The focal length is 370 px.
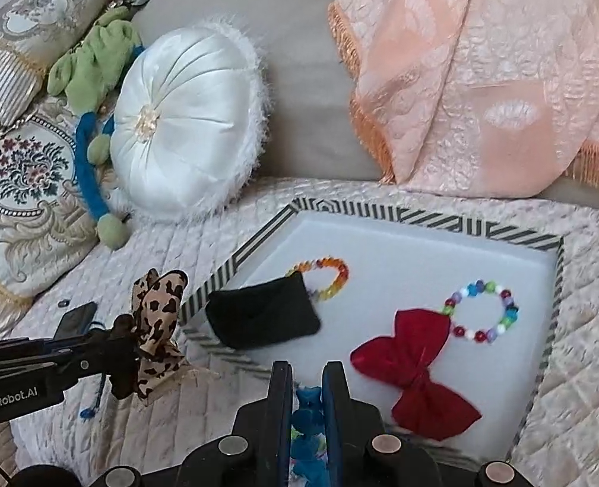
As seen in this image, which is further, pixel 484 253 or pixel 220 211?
pixel 220 211

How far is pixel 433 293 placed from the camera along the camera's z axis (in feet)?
1.061

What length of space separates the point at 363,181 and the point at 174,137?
31.6 centimetres

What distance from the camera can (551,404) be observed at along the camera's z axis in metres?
0.201

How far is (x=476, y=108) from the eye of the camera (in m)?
0.394

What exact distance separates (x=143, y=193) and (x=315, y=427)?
59.9cm

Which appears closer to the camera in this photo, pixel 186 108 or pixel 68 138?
pixel 186 108

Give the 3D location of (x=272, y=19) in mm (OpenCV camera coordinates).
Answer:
(-45, -383, 539)

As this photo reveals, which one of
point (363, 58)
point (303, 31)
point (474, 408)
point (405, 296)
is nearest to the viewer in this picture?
point (474, 408)

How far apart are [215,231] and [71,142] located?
46.6 cm

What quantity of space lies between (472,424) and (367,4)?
525mm

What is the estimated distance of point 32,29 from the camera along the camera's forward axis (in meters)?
0.596

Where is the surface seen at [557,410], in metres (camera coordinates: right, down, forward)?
(0.188, 0.114, 0.196)

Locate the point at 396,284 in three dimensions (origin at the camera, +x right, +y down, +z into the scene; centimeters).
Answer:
(9.5, 3.9, 34.8)

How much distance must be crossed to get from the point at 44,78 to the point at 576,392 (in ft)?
3.496

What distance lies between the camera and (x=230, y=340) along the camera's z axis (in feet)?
1.073

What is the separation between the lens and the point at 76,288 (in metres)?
0.569

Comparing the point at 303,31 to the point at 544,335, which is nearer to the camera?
the point at 544,335

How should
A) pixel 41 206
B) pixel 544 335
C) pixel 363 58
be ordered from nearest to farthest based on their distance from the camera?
pixel 544 335 < pixel 363 58 < pixel 41 206

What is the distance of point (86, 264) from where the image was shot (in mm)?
638

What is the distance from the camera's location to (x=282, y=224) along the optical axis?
465 millimetres

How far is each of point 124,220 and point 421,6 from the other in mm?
698

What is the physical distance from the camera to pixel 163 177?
579 millimetres
